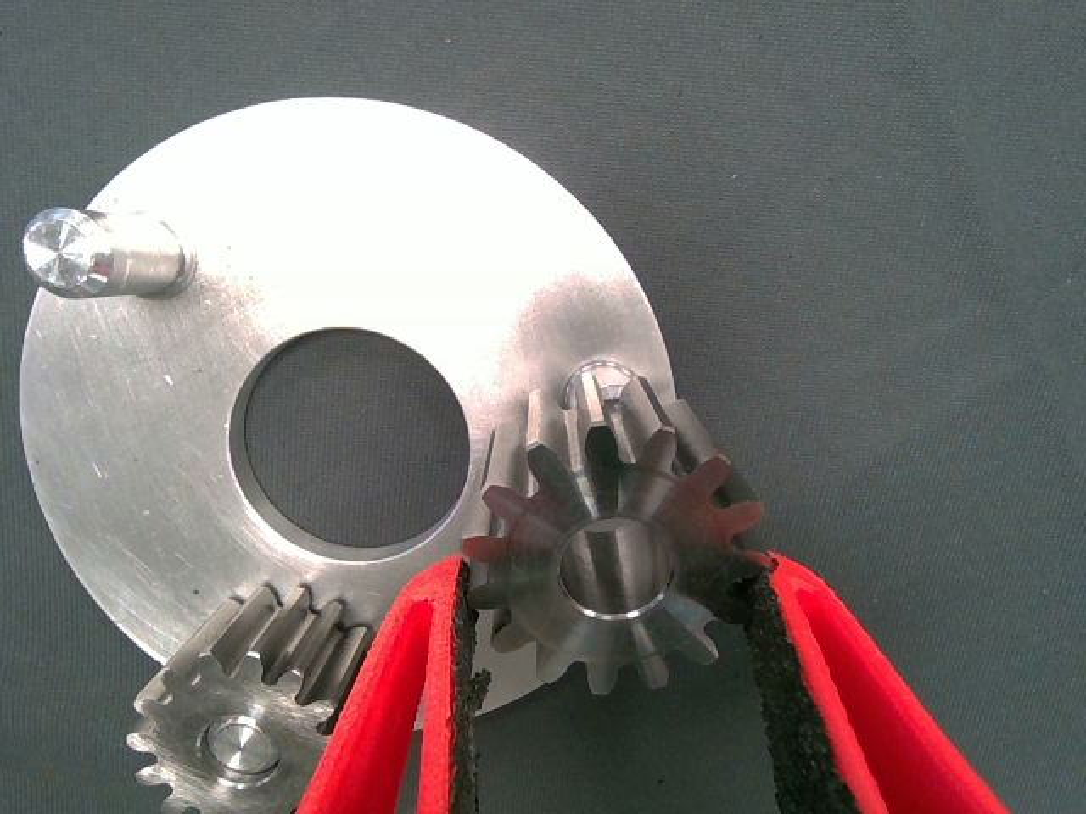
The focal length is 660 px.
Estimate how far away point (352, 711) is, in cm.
6.9
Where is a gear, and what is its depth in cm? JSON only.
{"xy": [604, 568], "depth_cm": 8.9}
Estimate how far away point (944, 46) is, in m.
0.132
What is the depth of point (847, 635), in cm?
7.6
